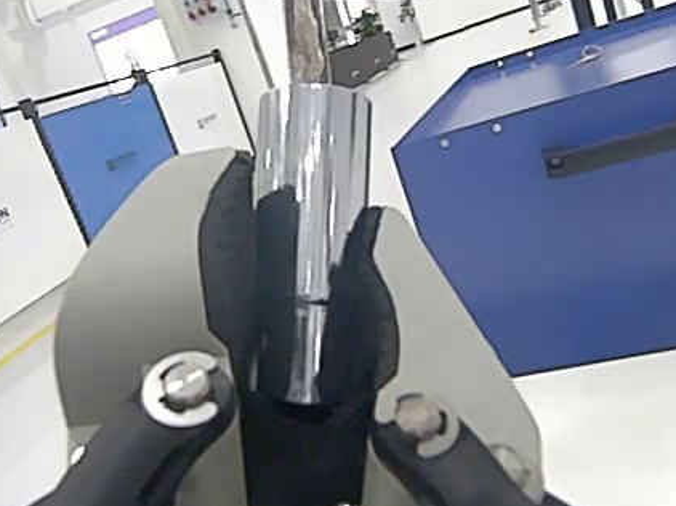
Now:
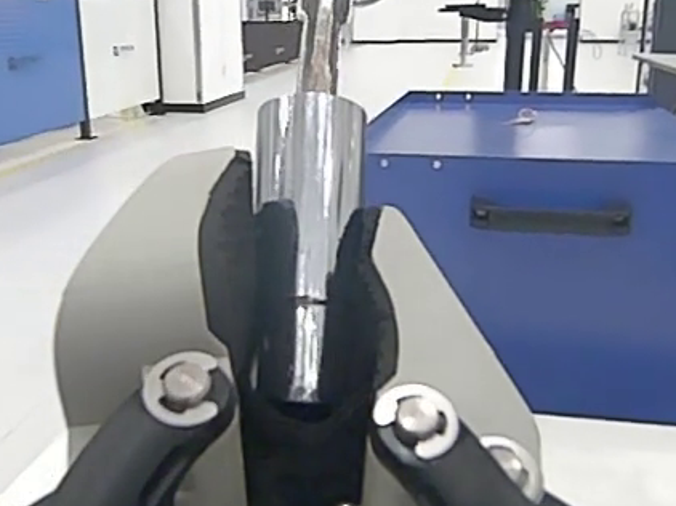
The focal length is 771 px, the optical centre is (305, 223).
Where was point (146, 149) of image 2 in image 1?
hidden
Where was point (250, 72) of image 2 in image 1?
hidden
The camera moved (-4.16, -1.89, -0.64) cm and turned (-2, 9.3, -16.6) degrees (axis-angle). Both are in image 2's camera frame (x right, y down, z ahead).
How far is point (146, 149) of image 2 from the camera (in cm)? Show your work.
Same point in image 1: hidden, so can't triangulate
Depth ≈ 521.4 cm
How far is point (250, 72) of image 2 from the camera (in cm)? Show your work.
Same point in image 1: hidden, so can't triangulate
Depth ≈ 815.7 cm
